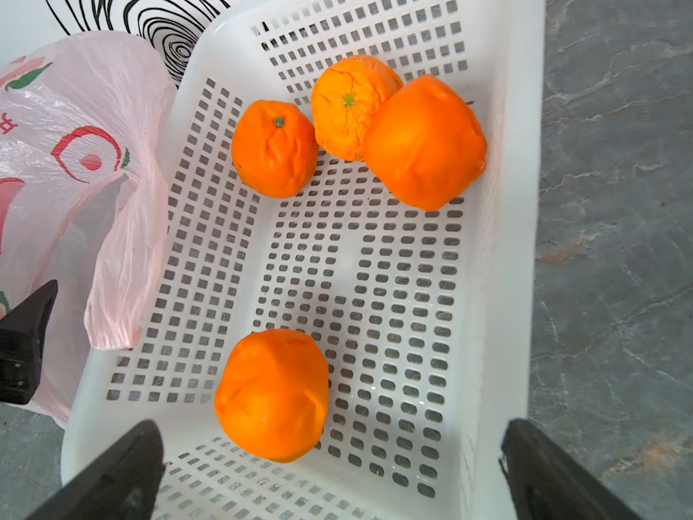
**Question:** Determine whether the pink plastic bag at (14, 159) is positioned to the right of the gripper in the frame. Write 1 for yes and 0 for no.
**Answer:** 0

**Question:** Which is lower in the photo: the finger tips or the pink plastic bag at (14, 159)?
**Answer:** the finger tips

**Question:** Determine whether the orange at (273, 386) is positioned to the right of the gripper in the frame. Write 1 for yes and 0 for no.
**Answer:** 0

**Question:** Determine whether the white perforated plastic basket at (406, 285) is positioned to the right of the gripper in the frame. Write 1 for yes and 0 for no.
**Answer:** 1

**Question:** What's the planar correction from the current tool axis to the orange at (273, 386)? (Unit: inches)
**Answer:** left 1.5 inches and down 3.1 inches

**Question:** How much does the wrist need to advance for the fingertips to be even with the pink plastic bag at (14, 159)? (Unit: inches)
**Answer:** approximately 8.4 inches

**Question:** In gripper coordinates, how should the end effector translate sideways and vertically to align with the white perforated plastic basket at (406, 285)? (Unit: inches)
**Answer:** right 2.0 inches and down 2.2 inches

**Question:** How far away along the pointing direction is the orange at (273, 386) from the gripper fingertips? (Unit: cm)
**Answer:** approximately 8.4 centimetres

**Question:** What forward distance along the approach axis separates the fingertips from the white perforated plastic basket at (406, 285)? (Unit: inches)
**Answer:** approximately 6.0 inches

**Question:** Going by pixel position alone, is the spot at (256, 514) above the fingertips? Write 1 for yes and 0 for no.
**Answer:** 0

